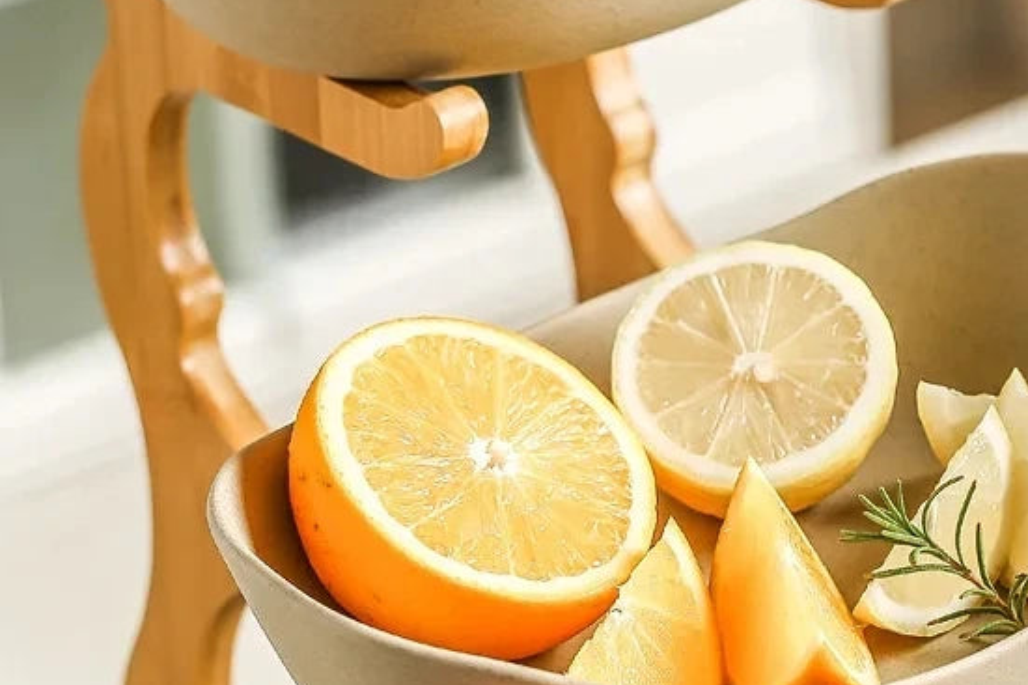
[request] Can you tell how far point (834,415) is from the camera? In cm, please. Digits only.
[reply] 79.0
[request] Where along the depth axis is the rosemary sprig, counting from the camera? In cm, please. Digits only.
[reply] 75.3
[request] For this image, determine the depth of point (504,616). In cm, please. Digits only.
[reply] 71.2
[request] What distance separates point (428,139) from the camera? In cm, please. Digits only.
[reply] 71.8
[request] I want to know how far point (305,450) is from the camera. In cm, please. Digits only.
[reply] 71.3
[request] how far away is point (305,450) from the rosemary sprig at (948,560)
In cm, please. Digits only.
[reply] 14.7
